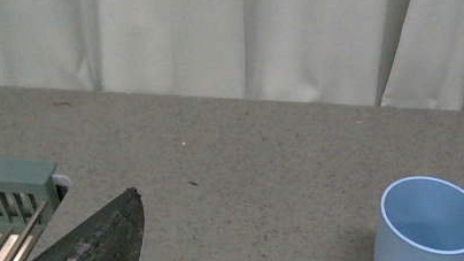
1. What distance lies between the blue cup and the tips of the gripper, in inches?
12.7 in
